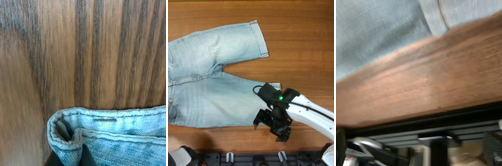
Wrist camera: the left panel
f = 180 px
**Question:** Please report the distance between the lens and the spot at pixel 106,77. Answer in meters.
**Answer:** Maybe 0.092 m.

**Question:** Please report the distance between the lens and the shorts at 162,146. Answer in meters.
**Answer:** Roughly 0.098 m.

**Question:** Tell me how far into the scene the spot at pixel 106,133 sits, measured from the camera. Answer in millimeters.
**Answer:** That's 96 mm.

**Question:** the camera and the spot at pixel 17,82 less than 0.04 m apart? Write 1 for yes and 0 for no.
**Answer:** 0

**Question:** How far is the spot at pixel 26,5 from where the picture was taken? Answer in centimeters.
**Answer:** 7.9 cm.

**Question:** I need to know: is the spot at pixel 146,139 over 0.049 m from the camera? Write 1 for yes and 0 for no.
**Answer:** 1

